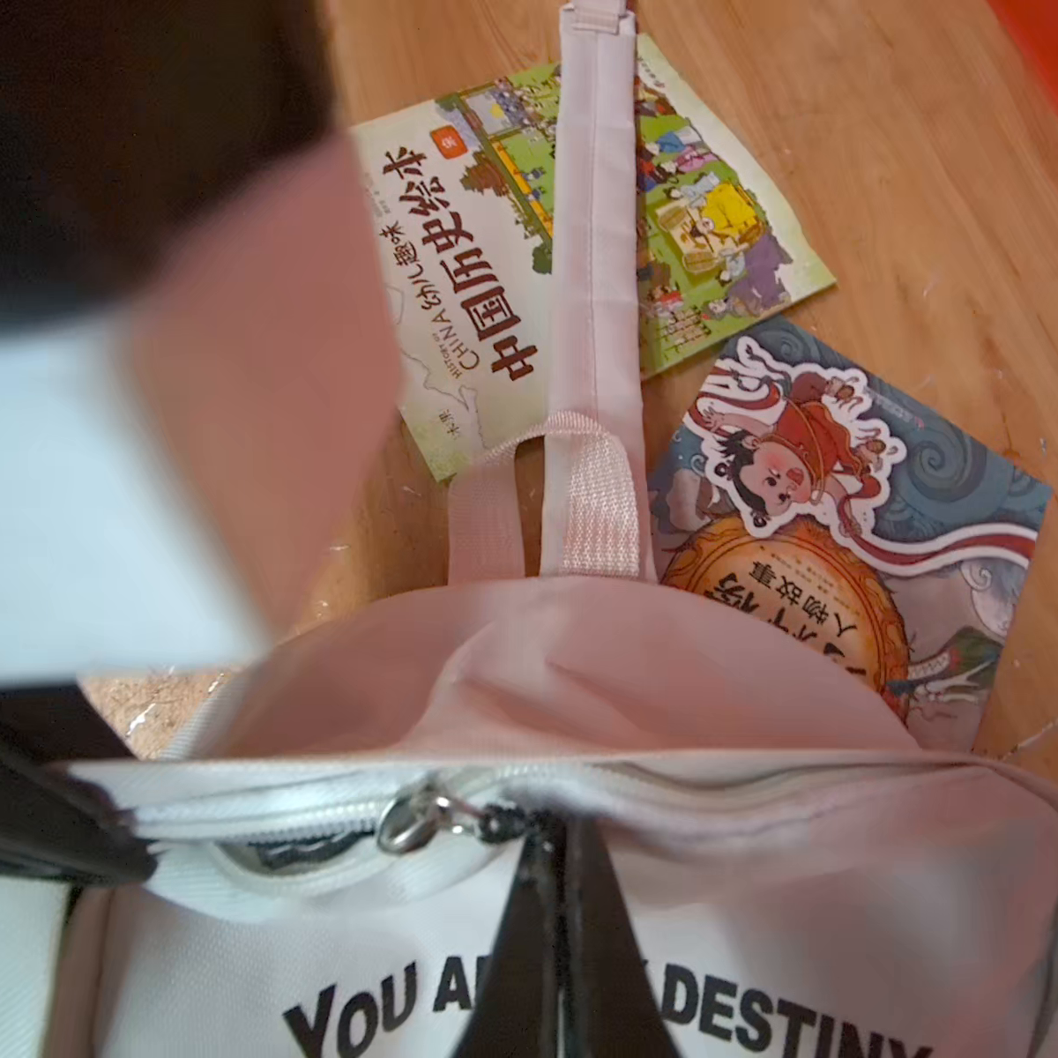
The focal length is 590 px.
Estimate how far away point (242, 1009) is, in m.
0.13
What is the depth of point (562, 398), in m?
0.26
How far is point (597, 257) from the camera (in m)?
0.29
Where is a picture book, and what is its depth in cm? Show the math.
Position in the image: (839, 516)
Edge pixels: (680, 422), (1008, 628)
Size in pixels = sqrt((1008 - 680)^2 + (628 - 422)^2) = 387 px
True size: about 17.2 cm
Depth = focal length * true size / size in pixels = 590 * 17.2 / 387 = 26.2 cm
